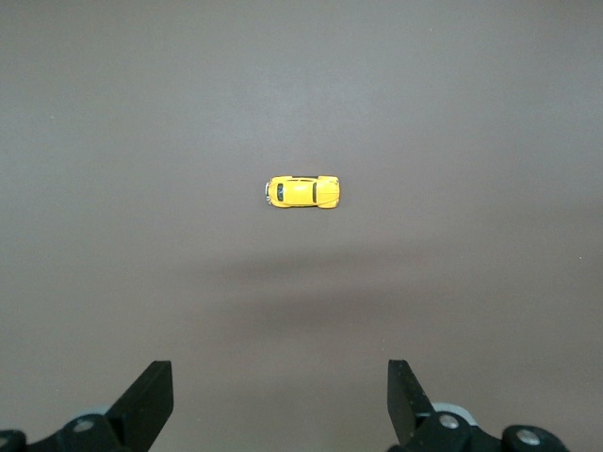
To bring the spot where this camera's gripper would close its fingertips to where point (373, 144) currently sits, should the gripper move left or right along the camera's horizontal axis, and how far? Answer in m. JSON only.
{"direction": "right", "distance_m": 0.113}

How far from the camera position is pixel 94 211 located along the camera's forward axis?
0.556 metres

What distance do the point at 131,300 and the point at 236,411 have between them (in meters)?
0.254

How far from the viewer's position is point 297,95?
52.8 cm

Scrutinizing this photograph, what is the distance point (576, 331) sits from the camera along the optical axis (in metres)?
0.590

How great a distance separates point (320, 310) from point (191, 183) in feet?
0.922

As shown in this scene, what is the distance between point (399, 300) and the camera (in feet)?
1.905

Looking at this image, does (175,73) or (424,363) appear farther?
(424,363)

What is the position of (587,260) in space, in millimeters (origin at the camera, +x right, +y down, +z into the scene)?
(446, 48, 571)

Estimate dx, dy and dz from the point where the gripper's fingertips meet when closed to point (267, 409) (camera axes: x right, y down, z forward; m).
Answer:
(-0.052, 0.239, 0.448)

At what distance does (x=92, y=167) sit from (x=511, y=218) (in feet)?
2.105

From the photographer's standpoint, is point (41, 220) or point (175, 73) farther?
point (41, 220)

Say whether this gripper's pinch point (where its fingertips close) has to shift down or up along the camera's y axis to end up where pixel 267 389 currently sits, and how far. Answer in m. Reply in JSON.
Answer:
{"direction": "down", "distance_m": 0.203}

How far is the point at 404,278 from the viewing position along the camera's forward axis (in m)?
0.575

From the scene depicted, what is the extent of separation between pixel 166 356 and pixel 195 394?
0.081 meters

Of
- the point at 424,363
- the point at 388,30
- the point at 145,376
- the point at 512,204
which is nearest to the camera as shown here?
the point at 145,376

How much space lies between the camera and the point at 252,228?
22.10 inches

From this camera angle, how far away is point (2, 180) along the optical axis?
547 mm

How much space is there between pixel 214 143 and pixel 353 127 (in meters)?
0.207

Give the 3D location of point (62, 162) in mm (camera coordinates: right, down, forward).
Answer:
(-363, -102, 543)

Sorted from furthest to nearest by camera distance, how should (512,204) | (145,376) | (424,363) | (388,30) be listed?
(424,363) > (512,204) > (388,30) > (145,376)

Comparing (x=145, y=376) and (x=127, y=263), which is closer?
(x=145, y=376)

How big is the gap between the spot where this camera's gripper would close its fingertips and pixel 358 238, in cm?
41.4

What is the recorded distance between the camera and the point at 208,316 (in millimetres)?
584

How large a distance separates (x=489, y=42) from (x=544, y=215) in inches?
10.61

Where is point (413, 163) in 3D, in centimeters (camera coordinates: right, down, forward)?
(16.2, -10.0, 54.5)

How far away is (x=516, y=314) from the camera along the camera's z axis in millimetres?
585
